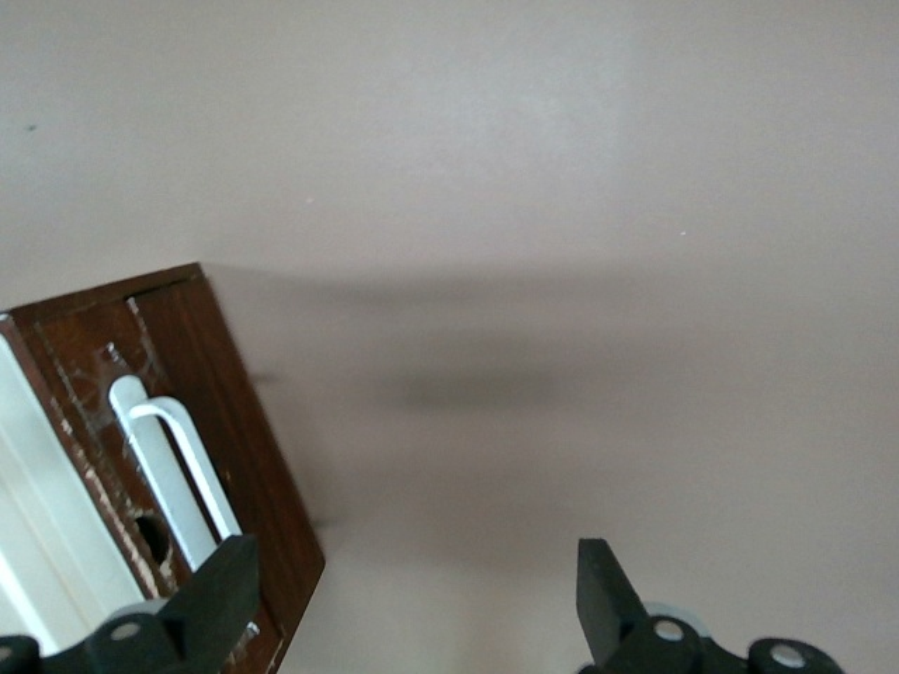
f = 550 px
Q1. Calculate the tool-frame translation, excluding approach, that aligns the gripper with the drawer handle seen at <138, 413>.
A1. left: 20.7 cm; down: 3.1 cm

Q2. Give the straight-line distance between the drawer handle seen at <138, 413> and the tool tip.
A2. 29.9 cm

